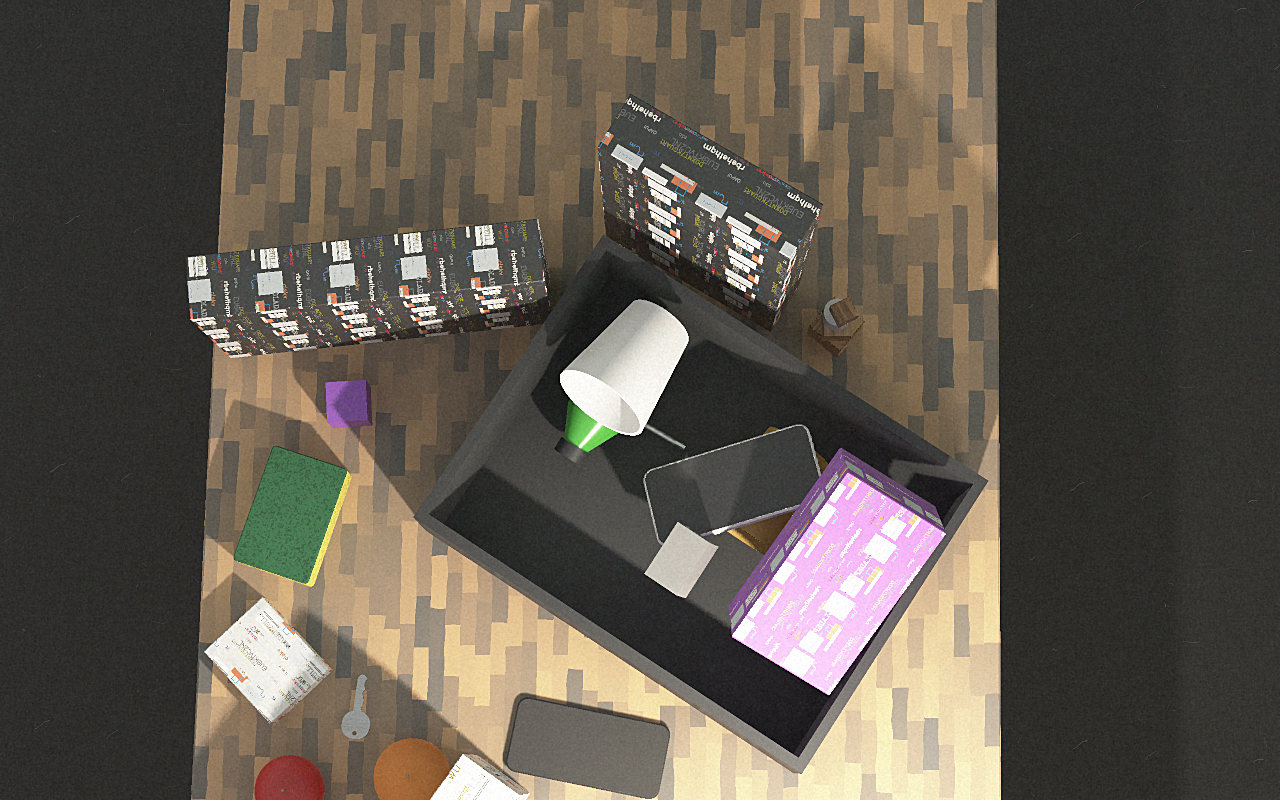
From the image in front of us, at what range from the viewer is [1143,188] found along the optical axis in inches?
120.46

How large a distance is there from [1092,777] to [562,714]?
1.096m

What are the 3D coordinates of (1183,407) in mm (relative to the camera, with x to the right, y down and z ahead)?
(712, 10, 3013)

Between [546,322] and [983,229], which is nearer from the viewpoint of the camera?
[546,322]

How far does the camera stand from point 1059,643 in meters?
2.966

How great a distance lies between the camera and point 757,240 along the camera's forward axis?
1.834 m

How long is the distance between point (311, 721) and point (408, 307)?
0.393 meters

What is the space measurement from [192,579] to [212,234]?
18.06 inches

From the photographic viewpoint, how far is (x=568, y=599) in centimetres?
209.9

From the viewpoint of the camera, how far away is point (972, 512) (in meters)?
2.112

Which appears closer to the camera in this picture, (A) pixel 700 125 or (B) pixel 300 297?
(B) pixel 300 297

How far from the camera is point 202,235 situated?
10.034 ft

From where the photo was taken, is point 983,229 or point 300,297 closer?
point 300,297

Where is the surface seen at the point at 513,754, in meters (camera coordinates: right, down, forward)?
(-0.114, 0.319, 2.072)

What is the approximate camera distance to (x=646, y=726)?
2075 millimetres

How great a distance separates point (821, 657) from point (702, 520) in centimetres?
16.8

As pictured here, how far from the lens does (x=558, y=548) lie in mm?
2106
